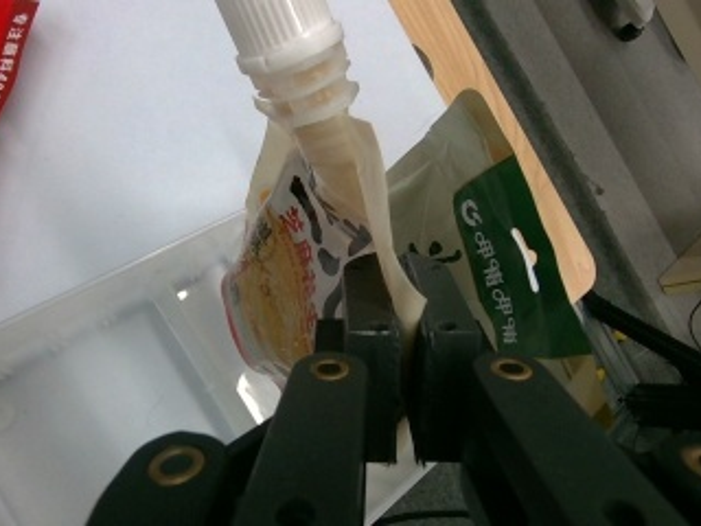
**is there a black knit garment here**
no

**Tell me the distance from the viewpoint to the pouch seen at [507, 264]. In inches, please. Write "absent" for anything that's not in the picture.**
~7.3 inches

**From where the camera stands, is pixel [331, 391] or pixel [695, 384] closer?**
pixel [331, 391]

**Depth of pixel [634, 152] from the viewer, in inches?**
~57.5 inches

